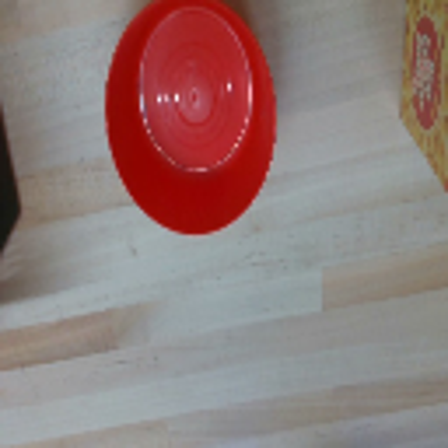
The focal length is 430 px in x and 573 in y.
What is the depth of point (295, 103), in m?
0.358
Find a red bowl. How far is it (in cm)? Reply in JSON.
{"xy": [190, 96], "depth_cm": 35.4}
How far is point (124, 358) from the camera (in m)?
0.453
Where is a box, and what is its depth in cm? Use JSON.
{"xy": [425, 82], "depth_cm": 30.5}
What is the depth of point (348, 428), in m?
0.486
